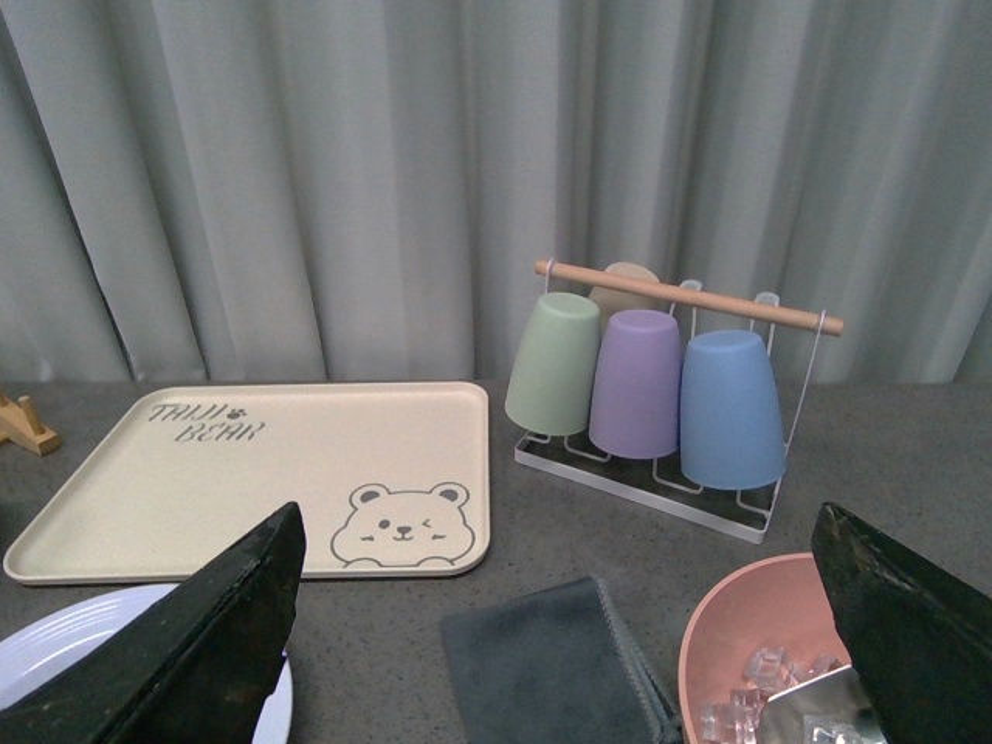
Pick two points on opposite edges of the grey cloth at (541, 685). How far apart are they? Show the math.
Physical span: about 12.2 cm
Edge pixels: (459, 709), (644, 657)
Span in the image = sqrt((644 - 459)^2 + (709 - 657)^2) = 192 px
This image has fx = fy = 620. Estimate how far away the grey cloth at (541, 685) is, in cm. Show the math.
Distance = focal length * physical span / span in the image = 620 * 12.2 / 192 = 39.4 cm
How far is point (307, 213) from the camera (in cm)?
63.9
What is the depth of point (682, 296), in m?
0.506
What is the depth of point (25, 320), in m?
0.691
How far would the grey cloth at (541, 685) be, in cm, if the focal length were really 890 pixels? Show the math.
Distance = focal length * physical span / span in the image = 890 * 12.2 / 192 = 56.6 cm
